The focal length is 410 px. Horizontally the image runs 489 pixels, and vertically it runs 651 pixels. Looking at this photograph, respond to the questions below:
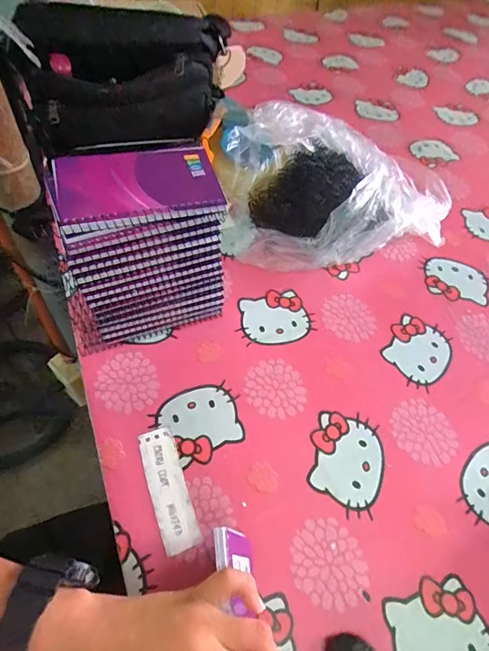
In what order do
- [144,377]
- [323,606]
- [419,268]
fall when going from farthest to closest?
[419,268] → [144,377] → [323,606]

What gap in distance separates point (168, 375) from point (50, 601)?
8.69 inches

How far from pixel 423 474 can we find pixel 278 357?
0.179 m

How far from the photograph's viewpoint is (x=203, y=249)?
0.376 m

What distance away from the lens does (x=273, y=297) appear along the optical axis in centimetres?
49.3

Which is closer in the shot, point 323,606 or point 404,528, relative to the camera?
point 323,606

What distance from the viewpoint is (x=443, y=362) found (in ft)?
1.511

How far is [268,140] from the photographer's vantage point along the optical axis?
565 millimetres

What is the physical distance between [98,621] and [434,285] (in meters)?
0.488

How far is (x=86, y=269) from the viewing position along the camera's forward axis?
341 mm

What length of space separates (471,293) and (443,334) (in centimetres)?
8.4

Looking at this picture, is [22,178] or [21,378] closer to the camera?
[22,178]

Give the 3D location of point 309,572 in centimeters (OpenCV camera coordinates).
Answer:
(5.3, 20.2, 33.7)

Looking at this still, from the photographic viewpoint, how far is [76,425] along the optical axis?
1228 mm

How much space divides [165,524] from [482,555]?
0.272 metres

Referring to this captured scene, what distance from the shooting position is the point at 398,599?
333mm

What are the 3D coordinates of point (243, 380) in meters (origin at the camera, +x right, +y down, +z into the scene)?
(-0.001, 0.057, 0.428)

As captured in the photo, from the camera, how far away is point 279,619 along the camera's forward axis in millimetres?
319

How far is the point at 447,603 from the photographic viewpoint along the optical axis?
332mm

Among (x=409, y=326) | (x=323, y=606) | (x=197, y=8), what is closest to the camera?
(x=323, y=606)

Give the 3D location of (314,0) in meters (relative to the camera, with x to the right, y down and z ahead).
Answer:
(0.173, -0.805, 1.021)

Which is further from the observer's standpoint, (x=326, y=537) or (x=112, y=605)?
(x=326, y=537)

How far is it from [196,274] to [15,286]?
0.635 meters
